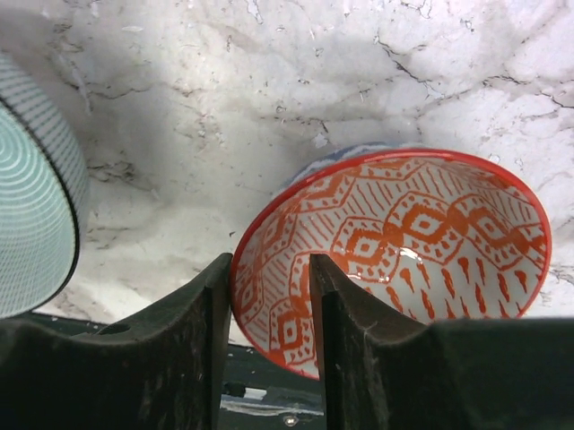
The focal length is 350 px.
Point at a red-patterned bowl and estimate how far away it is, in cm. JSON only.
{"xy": [439, 232], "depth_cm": 16.2}
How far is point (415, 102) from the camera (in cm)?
14.8
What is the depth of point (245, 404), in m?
0.273
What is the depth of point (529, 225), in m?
0.120
